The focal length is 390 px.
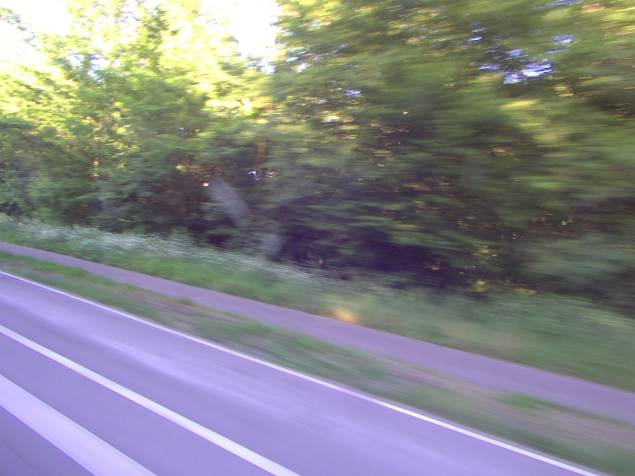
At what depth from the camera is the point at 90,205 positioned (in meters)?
20.3

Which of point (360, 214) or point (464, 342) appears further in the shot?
point (360, 214)

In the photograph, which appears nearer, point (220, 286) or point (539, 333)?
point (539, 333)

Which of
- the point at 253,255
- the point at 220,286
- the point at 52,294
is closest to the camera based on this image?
the point at 52,294

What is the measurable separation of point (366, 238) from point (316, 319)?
10.6ft

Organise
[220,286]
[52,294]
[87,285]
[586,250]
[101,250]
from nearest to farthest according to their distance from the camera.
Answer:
[52,294]
[586,250]
[87,285]
[220,286]
[101,250]

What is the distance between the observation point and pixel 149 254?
13.4m

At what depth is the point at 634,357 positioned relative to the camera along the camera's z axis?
21.7 ft

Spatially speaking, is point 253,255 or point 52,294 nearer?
point 52,294

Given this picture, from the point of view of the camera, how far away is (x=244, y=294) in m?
10.6

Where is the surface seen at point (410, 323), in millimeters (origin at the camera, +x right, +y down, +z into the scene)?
(1979, 1773, 8342)

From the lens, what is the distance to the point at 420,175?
9347mm

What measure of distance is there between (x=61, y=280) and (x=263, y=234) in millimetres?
6525

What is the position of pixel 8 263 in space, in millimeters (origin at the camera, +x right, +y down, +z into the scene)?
(-9185, 725, 11585)

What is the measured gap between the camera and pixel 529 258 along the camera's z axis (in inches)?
360

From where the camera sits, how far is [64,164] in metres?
19.0

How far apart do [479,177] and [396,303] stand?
343cm

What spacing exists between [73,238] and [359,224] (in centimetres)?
1259

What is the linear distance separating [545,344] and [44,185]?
20455 mm

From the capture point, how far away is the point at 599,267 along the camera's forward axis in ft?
25.5

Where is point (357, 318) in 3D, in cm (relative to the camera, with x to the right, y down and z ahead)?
(92, 178, 893)

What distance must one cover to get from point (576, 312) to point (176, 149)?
43.8ft

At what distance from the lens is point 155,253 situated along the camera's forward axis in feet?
44.0
